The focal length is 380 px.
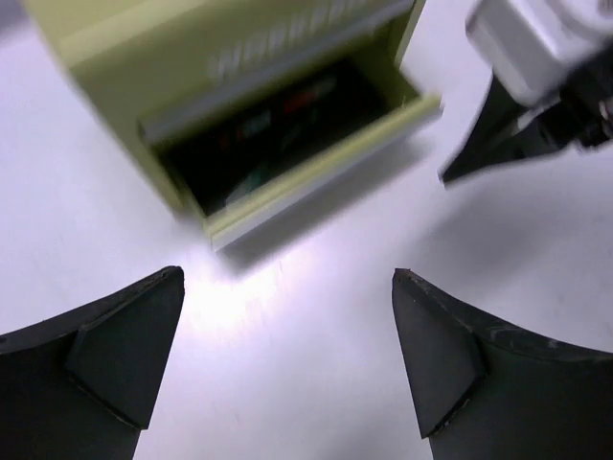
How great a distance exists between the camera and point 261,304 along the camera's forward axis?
1.173ft

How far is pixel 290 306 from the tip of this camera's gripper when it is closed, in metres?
0.21

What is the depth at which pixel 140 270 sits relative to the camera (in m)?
0.36

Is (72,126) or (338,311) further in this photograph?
(72,126)

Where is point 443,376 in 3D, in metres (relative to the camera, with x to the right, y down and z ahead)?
(0.037, 0.036, 0.096)

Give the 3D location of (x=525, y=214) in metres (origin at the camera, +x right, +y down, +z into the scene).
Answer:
(0.240, -0.021, 0.395)

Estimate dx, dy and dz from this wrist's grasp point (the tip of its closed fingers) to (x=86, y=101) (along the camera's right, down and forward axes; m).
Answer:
(-0.112, -0.090, 0.056)

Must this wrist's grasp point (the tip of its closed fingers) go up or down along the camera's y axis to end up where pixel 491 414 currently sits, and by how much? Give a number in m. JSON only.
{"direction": "down", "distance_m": 0.018}

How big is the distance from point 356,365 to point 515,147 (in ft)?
0.74

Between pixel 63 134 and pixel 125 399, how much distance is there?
39.7cm

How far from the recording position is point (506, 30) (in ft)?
0.43

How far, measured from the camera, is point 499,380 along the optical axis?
0.07 metres

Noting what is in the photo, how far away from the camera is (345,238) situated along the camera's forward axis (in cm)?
38.1

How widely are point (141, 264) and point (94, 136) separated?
157mm

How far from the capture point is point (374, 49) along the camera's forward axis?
0.37 meters

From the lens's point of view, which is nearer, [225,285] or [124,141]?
[124,141]

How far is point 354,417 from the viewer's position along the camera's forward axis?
1.084 ft

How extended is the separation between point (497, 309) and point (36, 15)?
414 mm

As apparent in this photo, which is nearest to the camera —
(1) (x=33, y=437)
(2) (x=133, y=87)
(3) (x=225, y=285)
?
(1) (x=33, y=437)

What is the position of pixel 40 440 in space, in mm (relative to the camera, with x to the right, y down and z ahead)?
(-50, 40, 72)

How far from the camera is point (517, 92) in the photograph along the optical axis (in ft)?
0.46

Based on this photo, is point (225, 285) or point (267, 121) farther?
point (267, 121)

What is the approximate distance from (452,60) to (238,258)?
35.0cm

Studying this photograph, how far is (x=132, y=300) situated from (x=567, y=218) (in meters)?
0.44

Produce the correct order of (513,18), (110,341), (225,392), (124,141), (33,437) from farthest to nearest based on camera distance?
(225,392) > (124,141) > (513,18) > (110,341) > (33,437)

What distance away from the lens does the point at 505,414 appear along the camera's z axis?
67 millimetres

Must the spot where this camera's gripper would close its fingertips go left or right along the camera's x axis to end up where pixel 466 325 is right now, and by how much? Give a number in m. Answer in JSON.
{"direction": "right", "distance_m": 0.044}
